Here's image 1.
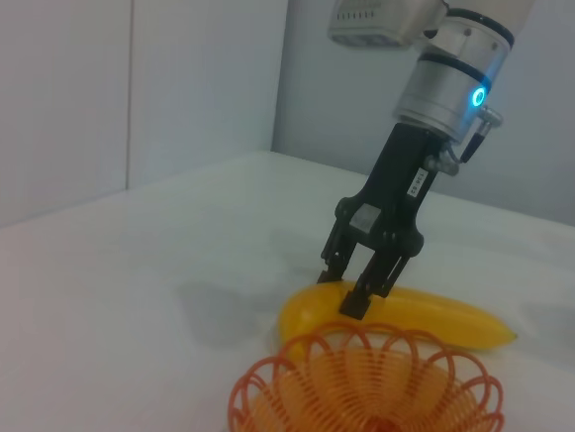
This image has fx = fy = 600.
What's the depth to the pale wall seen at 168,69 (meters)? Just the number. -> 0.751
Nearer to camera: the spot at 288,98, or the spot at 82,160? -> spot at 82,160
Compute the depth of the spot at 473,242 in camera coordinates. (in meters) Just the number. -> 0.720
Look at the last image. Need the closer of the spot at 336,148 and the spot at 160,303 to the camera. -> spot at 160,303
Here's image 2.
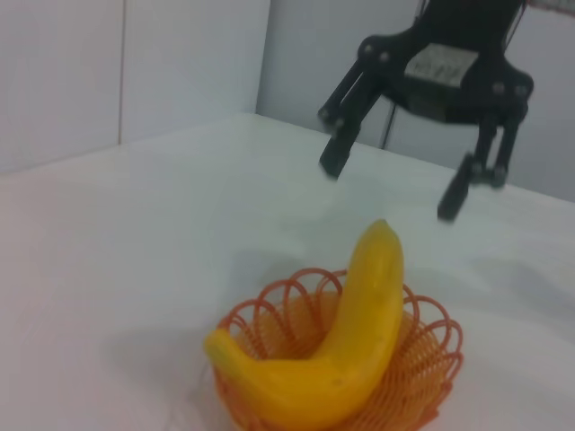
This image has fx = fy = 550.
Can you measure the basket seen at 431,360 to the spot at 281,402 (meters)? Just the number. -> 0.117
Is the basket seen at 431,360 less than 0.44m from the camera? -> Yes
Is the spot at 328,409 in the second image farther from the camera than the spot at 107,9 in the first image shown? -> No
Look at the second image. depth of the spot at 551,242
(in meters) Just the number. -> 0.650
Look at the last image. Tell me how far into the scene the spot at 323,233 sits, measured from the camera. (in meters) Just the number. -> 0.561
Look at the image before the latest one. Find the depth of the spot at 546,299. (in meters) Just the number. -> 0.594
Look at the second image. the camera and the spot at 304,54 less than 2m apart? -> Yes
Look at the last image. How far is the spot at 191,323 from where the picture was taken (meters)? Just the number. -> 0.383
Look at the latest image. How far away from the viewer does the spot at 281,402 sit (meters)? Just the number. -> 0.264
